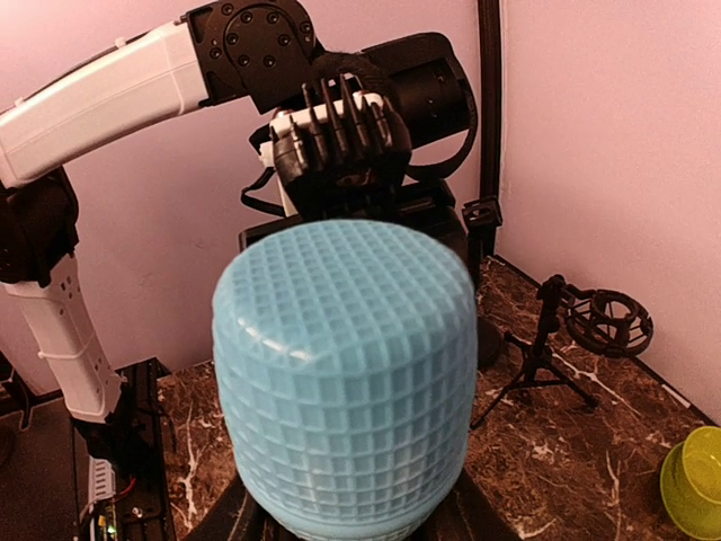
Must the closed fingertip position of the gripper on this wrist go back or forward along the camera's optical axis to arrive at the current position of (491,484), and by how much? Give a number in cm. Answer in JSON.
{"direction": "back", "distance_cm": 2.3}

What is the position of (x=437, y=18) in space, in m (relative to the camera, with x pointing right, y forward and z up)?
(0.150, 0.551, 0.431)

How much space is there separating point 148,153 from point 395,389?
0.55m

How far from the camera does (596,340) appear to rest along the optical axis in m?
0.31

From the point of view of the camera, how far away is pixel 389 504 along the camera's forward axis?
0.06 m

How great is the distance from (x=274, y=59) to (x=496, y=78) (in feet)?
1.96

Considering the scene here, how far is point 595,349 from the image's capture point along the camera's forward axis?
0.30 m

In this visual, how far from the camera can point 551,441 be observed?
0.42 meters

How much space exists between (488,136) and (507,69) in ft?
0.46

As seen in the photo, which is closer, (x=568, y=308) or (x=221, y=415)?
(x=568, y=308)

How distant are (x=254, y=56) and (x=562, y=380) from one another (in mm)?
514

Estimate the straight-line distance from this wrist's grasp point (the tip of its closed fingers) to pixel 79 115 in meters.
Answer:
0.24

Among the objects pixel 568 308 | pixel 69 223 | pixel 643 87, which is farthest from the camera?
pixel 643 87

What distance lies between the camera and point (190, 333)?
2.111ft

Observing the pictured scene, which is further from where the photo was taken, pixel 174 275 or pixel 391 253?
pixel 174 275

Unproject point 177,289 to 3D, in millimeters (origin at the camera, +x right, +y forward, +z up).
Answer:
(-285, 594, -29)

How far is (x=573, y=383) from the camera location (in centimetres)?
44.9

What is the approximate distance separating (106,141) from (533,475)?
0.54m

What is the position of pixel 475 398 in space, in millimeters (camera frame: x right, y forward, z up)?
(177, 504, -178)

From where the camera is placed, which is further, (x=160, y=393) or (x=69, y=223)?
(x=160, y=393)

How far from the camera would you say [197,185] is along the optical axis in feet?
1.75

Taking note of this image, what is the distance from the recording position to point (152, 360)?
0.63m

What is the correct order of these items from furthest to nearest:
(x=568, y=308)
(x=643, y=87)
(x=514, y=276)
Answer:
1. (x=514, y=276)
2. (x=643, y=87)
3. (x=568, y=308)

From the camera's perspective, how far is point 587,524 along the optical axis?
31.9cm

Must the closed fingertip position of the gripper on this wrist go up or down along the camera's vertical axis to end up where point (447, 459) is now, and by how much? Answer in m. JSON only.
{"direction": "up", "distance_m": 0.019}

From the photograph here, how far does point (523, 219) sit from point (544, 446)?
0.45m

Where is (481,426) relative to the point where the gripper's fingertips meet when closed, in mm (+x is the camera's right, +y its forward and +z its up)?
(174, 370, -153)
